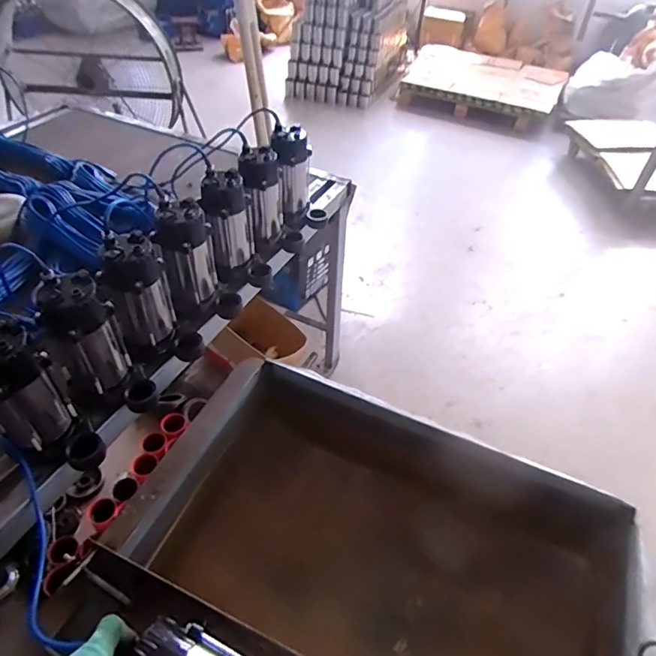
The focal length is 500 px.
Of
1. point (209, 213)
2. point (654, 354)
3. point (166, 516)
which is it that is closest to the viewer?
point (166, 516)

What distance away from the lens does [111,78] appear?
2.124 m

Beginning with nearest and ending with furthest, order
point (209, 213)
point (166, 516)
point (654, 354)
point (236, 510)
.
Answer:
1. point (166, 516)
2. point (236, 510)
3. point (209, 213)
4. point (654, 354)

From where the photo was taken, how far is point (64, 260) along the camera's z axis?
45.74 inches

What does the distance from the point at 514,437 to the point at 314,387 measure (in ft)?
3.748

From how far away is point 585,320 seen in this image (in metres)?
2.283

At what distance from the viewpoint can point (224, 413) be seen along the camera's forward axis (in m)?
0.928

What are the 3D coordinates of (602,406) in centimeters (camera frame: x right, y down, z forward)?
(106.7, 30.5, 194.1)

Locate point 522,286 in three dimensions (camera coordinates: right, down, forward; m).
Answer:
(0.927, -0.198, 2.374)

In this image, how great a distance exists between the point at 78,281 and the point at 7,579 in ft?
3.496

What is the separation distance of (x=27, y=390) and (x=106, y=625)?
1.493ft

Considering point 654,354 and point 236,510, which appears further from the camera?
point 654,354

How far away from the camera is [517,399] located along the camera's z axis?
1.931 metres

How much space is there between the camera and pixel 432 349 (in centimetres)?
211.1

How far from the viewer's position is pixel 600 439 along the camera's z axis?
1.832 metres

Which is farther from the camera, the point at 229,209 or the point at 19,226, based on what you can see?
the point at 19,226

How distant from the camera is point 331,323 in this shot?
1770 mm

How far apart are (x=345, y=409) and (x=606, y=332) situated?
1736 mm

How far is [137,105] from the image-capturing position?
7.432 feet

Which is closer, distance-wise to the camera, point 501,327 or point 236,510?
point 236,510

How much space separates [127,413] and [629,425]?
5.985 feet

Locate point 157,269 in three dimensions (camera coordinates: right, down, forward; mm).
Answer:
(-291, -99, 851)

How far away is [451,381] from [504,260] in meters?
0.824
